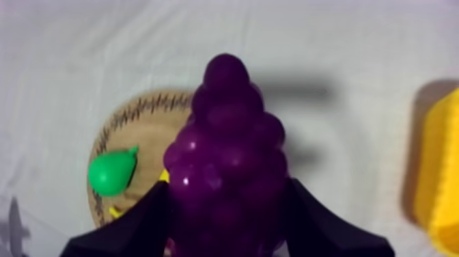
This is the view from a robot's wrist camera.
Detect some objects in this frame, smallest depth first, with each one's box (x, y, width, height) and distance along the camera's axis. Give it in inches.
- yellow plastic container: [414, 90, 45, 167], 9.0 in
- green toy pear: [88, 146, 51, 50], 13.8 in
- round wooden board: [87, 90, 106, 137], 15.3 in

